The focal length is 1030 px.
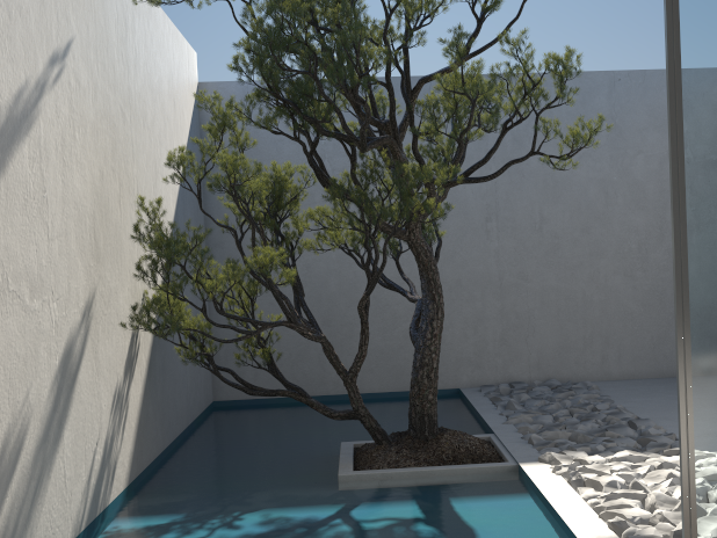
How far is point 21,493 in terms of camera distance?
13.0 feet

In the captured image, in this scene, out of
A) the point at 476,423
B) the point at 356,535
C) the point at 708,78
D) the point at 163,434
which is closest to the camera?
the point at 708,78

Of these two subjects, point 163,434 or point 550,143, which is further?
point 550,143

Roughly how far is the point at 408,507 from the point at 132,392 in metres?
1.82

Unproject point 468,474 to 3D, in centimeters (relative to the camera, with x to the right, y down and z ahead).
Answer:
(61, 115, 567)

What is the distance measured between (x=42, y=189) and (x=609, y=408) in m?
4.52

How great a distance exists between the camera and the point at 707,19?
312 centimetres

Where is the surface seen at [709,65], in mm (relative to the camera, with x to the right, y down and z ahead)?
(1087, -632, 3117)

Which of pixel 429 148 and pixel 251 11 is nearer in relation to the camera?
pixel 251 11

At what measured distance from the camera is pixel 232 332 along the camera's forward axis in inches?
354

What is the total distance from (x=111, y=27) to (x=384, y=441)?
9.22 ft

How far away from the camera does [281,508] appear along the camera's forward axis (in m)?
5.15

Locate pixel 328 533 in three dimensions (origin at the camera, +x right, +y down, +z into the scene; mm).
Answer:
(-131, 1192, 4617)

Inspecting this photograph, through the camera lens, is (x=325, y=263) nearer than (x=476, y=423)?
No

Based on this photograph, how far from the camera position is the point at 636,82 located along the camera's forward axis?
8.97m

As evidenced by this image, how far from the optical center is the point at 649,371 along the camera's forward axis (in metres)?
9.00

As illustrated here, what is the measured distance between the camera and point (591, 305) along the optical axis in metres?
8.99

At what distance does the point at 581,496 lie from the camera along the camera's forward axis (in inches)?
190

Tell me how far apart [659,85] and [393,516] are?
5585mm

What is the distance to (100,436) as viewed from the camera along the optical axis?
5.14 meters

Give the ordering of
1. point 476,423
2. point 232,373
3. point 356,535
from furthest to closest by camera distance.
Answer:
point 476,423 → point 232,373 → point 356,535

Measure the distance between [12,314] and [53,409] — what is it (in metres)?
0.62

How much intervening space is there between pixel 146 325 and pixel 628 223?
5307 mm
